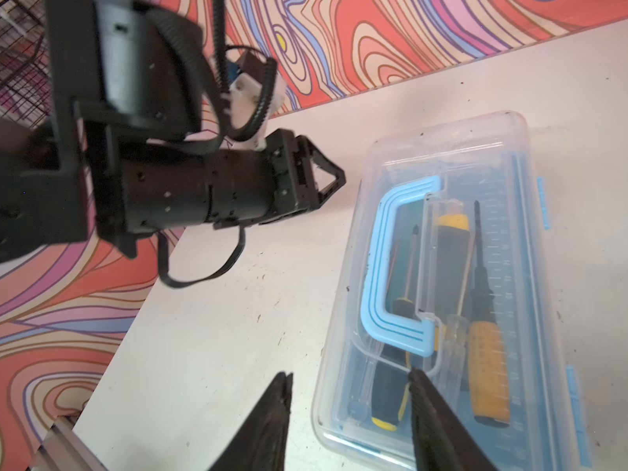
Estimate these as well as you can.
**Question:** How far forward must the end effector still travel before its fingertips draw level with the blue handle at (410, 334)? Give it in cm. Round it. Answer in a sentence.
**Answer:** Along where the gripper points, the separation between its tips and the blue handle at (410, 334) is 7 centimetres.

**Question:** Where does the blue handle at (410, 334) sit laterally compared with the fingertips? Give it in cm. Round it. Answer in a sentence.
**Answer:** The lateral move that lines the hand up with the blue handle at (410, 334) is 5 centimetres to the right.

